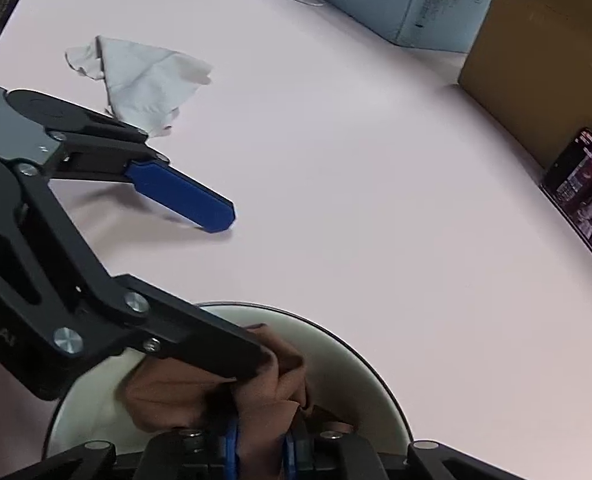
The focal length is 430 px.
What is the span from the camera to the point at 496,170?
361 millimetres

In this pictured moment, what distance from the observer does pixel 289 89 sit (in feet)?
1.17

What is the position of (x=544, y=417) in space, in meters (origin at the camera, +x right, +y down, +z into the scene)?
(0.152, 0.099, 0.213)

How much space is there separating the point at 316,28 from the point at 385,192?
28.0 centimetres

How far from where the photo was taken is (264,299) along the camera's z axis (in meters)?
0.22

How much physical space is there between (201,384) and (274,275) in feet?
0.35

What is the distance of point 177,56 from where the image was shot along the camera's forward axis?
0.33 meters

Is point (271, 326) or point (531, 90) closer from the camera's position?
point (271, 326)

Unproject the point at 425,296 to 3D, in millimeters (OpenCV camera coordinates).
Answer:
(77, 32, 246)

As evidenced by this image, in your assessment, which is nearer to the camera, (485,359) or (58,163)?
(58,163)

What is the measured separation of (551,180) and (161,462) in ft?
1.33

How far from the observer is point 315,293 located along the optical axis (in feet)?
0.75

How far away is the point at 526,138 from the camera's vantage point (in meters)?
0.40

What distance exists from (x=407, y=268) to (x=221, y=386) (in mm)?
158

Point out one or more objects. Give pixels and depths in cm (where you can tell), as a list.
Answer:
- brown cloth (260, 393): 12.1 cm
- bowl (382, 393)

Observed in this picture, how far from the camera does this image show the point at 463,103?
0.43 m

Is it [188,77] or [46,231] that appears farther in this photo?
[188,77]

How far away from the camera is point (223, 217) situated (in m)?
0.22
